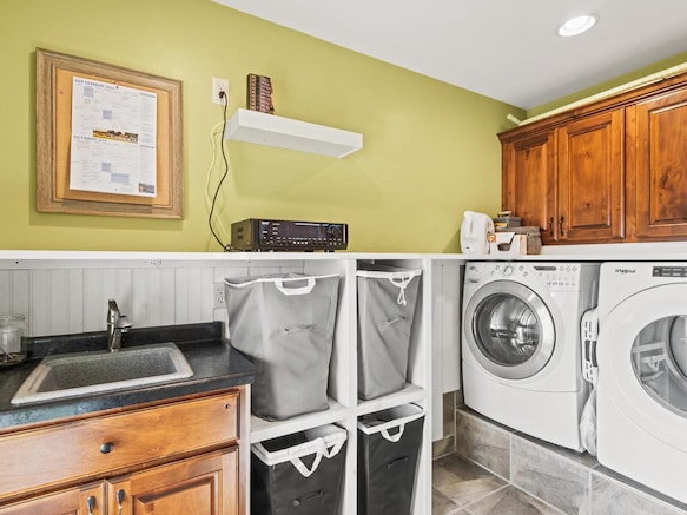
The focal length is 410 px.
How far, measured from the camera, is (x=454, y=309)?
2625mm

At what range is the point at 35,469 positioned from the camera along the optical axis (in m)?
1.07

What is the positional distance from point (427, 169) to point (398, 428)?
160 cm

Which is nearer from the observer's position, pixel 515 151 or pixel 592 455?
pixel 592 455

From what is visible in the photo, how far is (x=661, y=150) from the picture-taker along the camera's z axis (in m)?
2.15

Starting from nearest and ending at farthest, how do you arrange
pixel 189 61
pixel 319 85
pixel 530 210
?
pixel 189 61, pixel 319 85, pixel 530 210

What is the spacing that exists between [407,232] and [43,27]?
1960 mm

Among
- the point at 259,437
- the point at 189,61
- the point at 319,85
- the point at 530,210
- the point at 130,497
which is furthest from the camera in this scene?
the point at 530,210

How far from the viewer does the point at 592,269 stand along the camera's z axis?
201 cm

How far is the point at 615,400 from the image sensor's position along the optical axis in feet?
5.95

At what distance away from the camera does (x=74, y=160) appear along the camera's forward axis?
63.8 inches

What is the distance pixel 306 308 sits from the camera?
1.60 m

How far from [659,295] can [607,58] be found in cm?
149

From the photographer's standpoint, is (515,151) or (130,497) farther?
(515,151)

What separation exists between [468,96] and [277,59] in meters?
1.42

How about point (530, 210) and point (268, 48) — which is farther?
point (530, 210)

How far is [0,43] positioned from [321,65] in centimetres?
135

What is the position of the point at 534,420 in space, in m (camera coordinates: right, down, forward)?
(1.03, 0.87, 2.15)

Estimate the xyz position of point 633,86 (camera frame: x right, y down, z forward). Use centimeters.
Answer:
(163, -96, 224)

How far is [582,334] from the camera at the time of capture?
198 centimetres

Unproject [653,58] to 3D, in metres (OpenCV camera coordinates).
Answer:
(1.80, -1.15, 2.30)

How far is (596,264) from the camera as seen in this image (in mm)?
2017

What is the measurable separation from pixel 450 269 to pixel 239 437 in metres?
1.72
